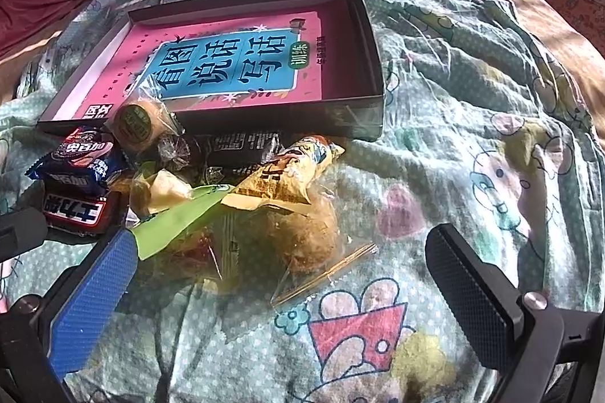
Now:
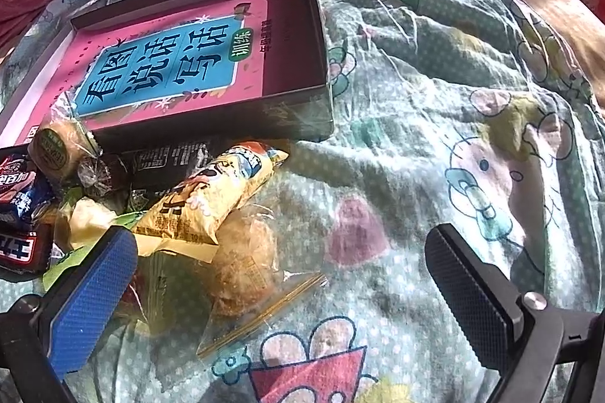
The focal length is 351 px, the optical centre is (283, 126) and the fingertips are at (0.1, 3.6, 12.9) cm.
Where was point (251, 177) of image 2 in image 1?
[319, 162]
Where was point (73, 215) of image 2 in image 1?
[154, 183]
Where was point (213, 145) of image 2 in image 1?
[282, 135]
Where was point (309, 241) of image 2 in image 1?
[362, 219]
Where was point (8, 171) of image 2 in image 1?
[81, 140]
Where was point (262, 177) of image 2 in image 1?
[324, 165]
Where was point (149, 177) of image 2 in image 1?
[226, 157]
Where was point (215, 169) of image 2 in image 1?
[300, 150]
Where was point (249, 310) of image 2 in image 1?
[318, 266]
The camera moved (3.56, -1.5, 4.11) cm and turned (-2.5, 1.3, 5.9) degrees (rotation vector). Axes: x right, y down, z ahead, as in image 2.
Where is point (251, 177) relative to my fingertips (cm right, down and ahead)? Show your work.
Match in image 1: (319, 162)
Lens distortion: small
With the camera's turn undone = (319, 162) rotated by (2.5, -1.3, -5.9) degrees = (314, 143)
Shift in x = 314 - 251 = 63 px
Pixels from centre = 314 - 283 = 31 px
Depth = (focal length * move right - pixels from centre * move ahead) / shift = (351 * 3.56 - 31 * 4.11) / 63 = (1249.56 - 127.41) / 63 = 1122.15 / 63 = 17.8 cm
Right of the camera = (x - centre x) * depth / focal length = (251 - 283) * 17.8 / 351 = -1.6 cm
Down from the camera = (y - centre y) * depth / focal length = (177 - 126) * 17.8 / 351 = 2.6 cm
Offset = (right, down, depth) - fingertips = (-1.6, 2.6, 17.8) - (0.1, 3.6, 12.9) = (-1.7, -1.0, 4.9) cm
Between the fingers? no
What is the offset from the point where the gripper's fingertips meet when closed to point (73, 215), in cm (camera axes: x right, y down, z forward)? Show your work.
Match in image 1: (154, 183)
Lens distortion: too large to triangulate
Depth by eye: about 16.5 cm
Right of the camera: about -11.7 cm
Down from the camera: about 4.9 cm
Offset = (right, down, depth) - fingertips = (-11.7, 4.9, 16.5) - (0.1, 3.6, 12.9) = (-11.8, 1.3, 3.6) cm
Between the fingers? no
